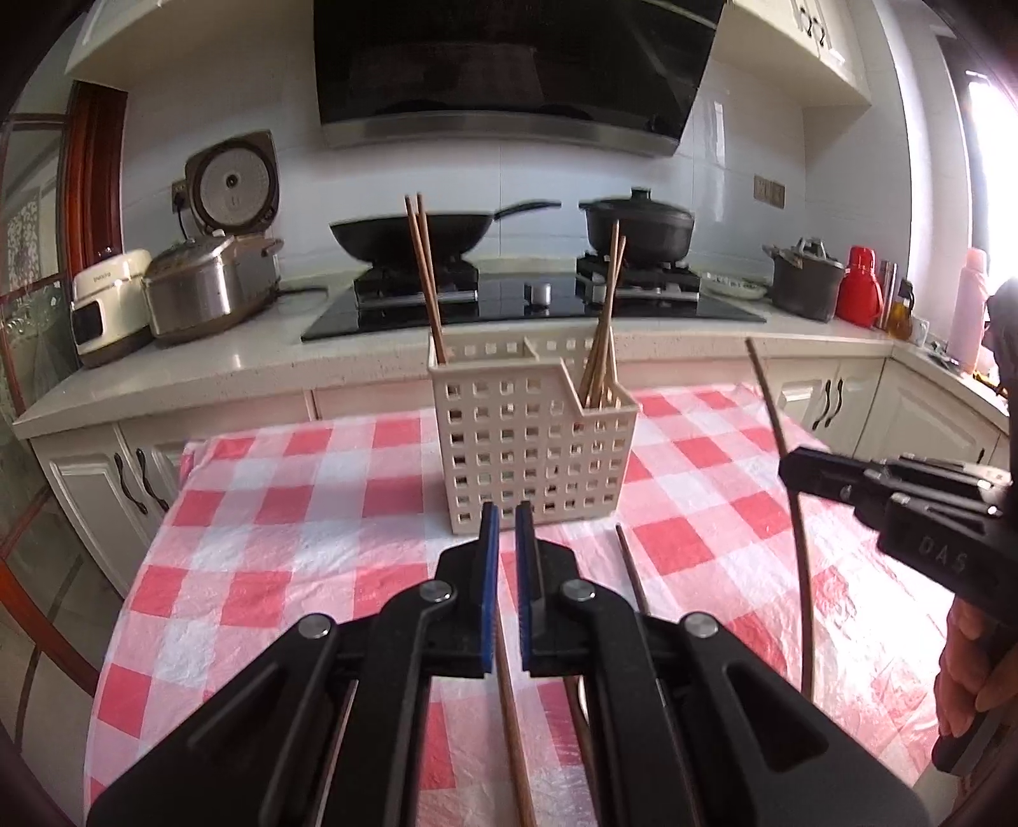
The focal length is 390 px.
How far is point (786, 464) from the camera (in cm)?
14.7
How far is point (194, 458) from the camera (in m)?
0.402
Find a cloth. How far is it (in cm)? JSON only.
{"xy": [284, 523], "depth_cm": 31.1}
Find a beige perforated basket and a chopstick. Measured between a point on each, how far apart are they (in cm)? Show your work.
Beige perforated basket: pixel (517, 437), depth: about 27.0 cm
Chopstick: pixel (418, 222), depth: about 25.9 cm
Gap in the image plane: about 17.3 cm
Depth gap = 27.0 - 25.9 = 1.1 cm
Total distance = sqrt(gap in the image plane^2 + depth gap^2) = sqrt(17.3^2 + 1.1^2) = 17.3 cm
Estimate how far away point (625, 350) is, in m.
0.500
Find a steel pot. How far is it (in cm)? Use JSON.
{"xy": [659, 231], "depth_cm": 64.3}
